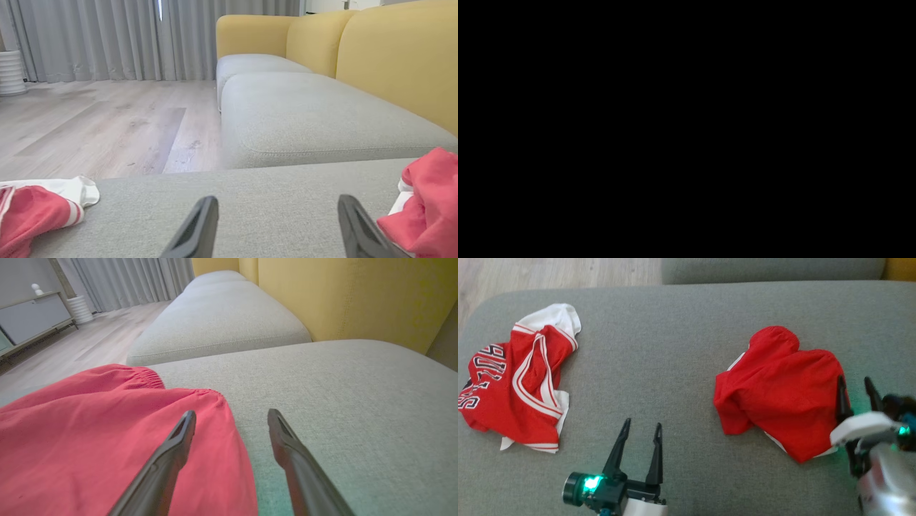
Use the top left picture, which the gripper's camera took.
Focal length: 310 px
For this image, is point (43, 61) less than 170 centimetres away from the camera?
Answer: No.
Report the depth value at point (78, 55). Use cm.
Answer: Approx. 367.9 centimetres.
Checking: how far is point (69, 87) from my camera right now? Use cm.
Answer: Approx. 330.6 centimetres.
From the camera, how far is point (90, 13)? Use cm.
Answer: Approx. 358.4 centimetres.
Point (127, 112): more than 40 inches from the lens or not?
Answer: Yes.
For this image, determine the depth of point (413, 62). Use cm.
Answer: Approx. 95.7 centimetres.
